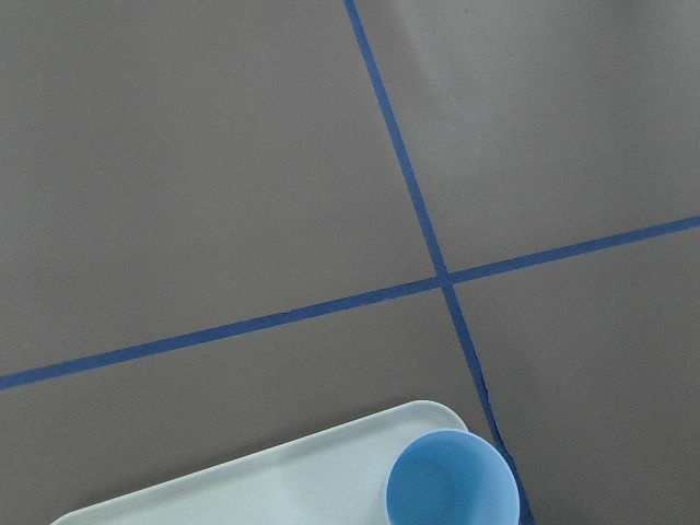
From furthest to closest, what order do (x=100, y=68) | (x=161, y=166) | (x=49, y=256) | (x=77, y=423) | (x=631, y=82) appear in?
(x=631, y=82) > (x=100, y=68) > (x=161, y=166) > (x=49, y=256) > (x=77, y=423)

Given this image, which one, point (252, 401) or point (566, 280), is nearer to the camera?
point (252, 401)

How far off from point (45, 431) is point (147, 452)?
75mm

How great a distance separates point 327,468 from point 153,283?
19.8 cm

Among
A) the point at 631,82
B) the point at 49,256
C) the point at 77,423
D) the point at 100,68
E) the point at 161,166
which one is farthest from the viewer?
the point at 631,82

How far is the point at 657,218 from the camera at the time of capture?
46.0cm

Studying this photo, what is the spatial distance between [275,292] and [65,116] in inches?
10.16

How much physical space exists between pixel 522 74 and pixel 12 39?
1.645ft

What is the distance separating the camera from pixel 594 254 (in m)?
0.44

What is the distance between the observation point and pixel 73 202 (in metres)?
0.43

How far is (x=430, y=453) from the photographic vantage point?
355 millimetres

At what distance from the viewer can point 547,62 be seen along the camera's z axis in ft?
1.70

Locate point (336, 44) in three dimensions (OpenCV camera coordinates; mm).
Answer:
(-14, -223, 512)

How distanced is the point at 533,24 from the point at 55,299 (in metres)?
0.53

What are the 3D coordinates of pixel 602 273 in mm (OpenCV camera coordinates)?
(216, 7, 437)

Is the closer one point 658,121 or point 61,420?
point 61,420

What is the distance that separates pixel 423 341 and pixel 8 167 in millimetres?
385

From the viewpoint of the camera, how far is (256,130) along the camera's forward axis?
46.8cm

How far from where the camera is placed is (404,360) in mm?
399

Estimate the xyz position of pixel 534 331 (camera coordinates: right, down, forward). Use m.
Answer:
(0.149, 0.054, 0.414)

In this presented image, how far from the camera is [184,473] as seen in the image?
36.0 cm

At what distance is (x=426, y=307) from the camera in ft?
1.36

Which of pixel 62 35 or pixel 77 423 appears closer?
pixel 77 423
